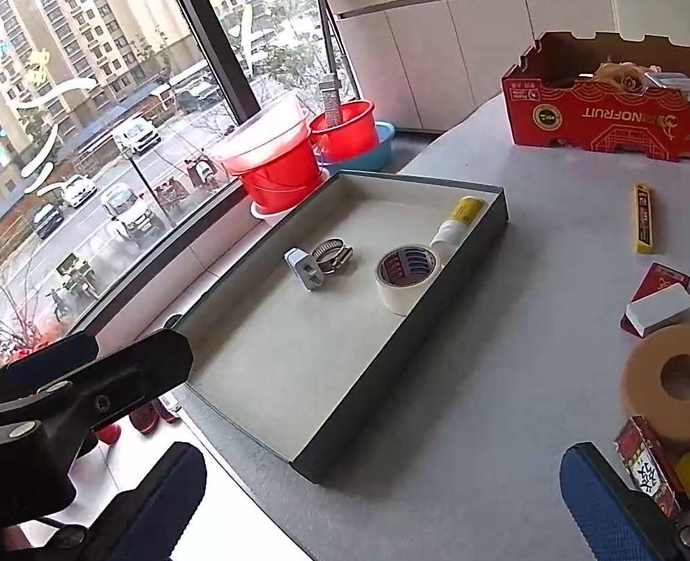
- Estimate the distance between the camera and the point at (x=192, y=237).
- 1.603 m
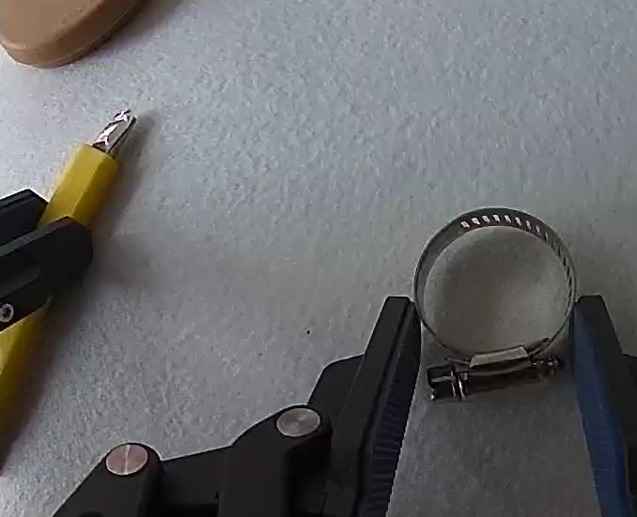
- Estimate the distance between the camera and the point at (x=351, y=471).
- 0.079 m
